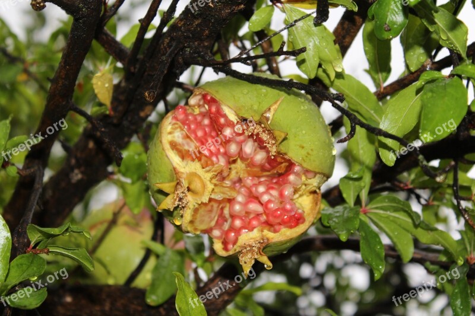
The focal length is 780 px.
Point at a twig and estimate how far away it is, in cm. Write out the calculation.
Position in the image: (255, 57)
Opposite edges: (202, 64), (306, 48)
Apparent size = sqrt((306 - 202)^2 + (64 - 48)^2) = 105 px
Physical size: about 4.8 cm
Depth = focal length * physical size / apparent size = 780 * 4.8 / 105 = 35.7 cm
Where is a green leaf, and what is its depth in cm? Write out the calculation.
Position in the image: (399, 121)
Opposite edges: (383, 161), (413, 85)
Apparent size = sqrt((413 - 383)^2 + (161 - 85)^2) = 82 px
Physical size: about 3.9 cm
Depth = focal length * physical size / apparent size = 780 * 3.9 / 82 = 37.1 cm
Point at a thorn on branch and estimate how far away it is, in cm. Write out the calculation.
Position in the image: (100, 134)
Opposite edges: (72, 102), (122, 160)
Apparent size = sqrt((122 - 72)^2 + (160 - 102)^2) = 77 px
Physical size: about 4.0 cm
Depth = focal length * physical size / apparent size = 780 * 4.0 / 77 = 40.5 cm
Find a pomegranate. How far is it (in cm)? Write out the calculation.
Position in the image: (243, 167)
Opposite edges: (148, 155), (326, 178)
Apparent size = sqrt((326 - 148)^2 + (178 - 155)^2) = 179 px
Physical size: about 9.1 cm
Depth = focal length * physical size / apparent size = 780 * 9.1 / 179 = 39.7 cm
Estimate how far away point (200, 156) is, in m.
0.401
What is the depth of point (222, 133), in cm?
40.1
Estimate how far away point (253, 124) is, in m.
0.387
